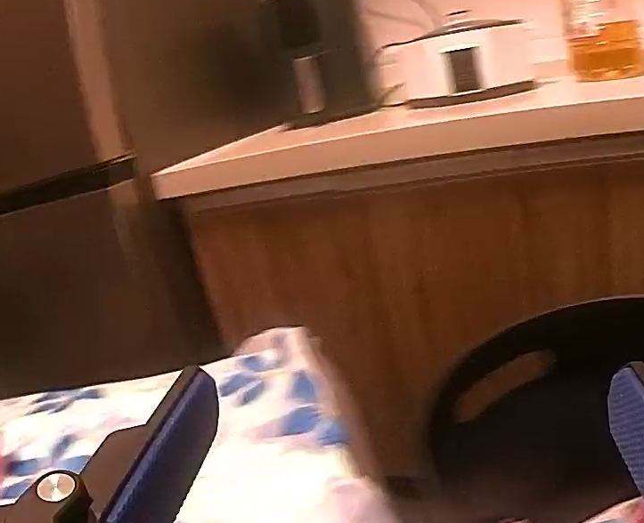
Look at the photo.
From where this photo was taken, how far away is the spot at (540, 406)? 34.7 cm
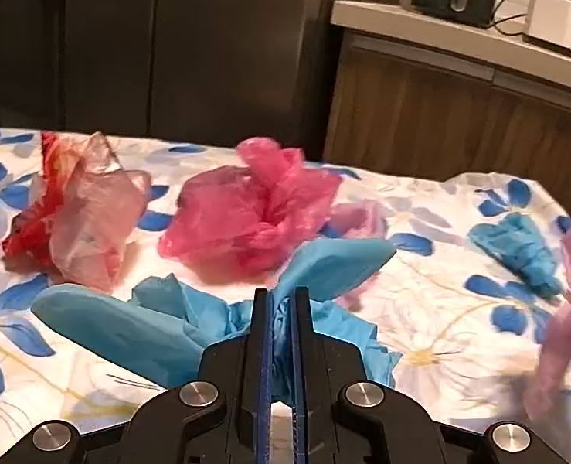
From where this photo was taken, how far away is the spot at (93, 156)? 24.0 cm
